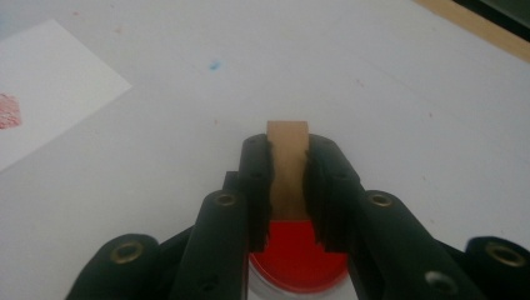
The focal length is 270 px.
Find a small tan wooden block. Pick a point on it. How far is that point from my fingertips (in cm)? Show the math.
Where the fingertips would meet: pixel (286, 165), depth ≈ 11.2 cm
Small tan wooden block: pixel (288, 133), depth ≈ 11.0 cm
Ahead = object depth − fingertip depth = 11.0 − 11.2 = -0.2 cm
Right of the fingertips ≈ 0.1 cm
Down from the fingertips ≈ -1.3 cm
Distance = √(ahead² + right² + down²) = √((-0.2)² + 0.1² + (-1.3)²) = 1.3 cm
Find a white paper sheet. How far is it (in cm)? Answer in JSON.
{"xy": [61, 84], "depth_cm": 21.1}
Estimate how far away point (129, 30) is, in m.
0.248
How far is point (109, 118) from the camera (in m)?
0.203
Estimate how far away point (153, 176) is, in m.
0.187
